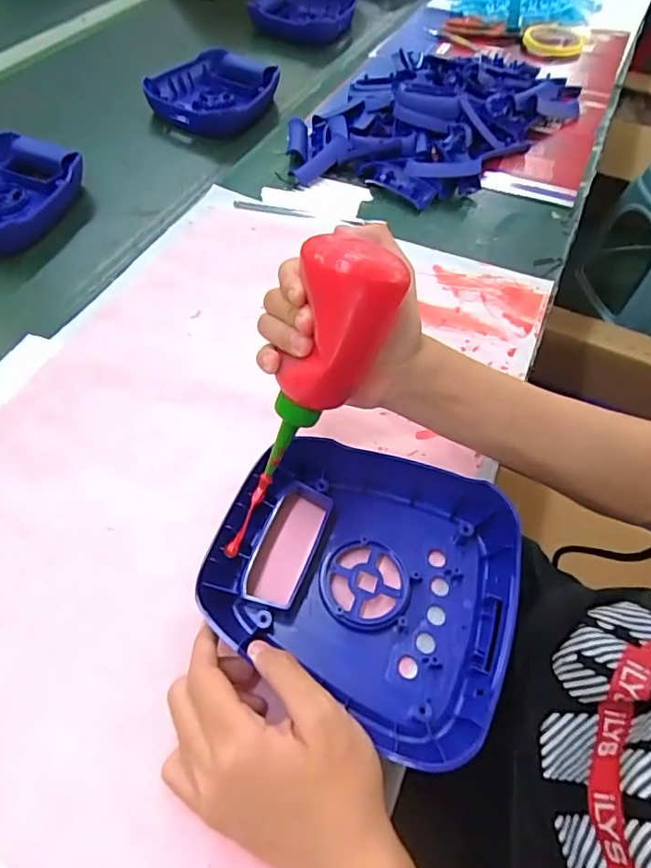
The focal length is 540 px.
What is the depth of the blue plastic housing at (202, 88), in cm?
76.3
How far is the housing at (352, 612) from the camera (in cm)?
33.9
